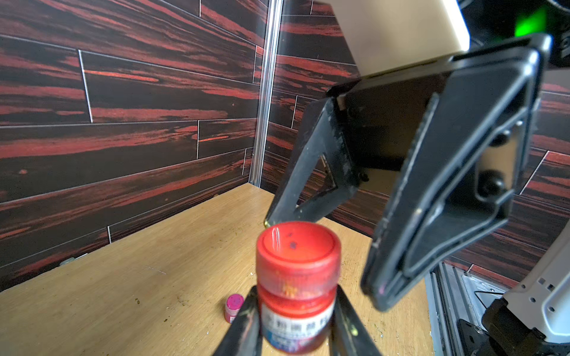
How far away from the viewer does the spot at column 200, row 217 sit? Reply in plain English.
Its depth is about 60 cm.
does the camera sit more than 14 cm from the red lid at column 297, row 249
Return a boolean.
false
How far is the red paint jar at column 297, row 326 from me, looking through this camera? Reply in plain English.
The depth is 7 cm.
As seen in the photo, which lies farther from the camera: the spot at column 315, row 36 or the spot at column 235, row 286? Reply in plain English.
the spot at column 315, row 36
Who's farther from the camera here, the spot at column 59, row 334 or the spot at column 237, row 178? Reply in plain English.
That's the spot at column 237, row 178.
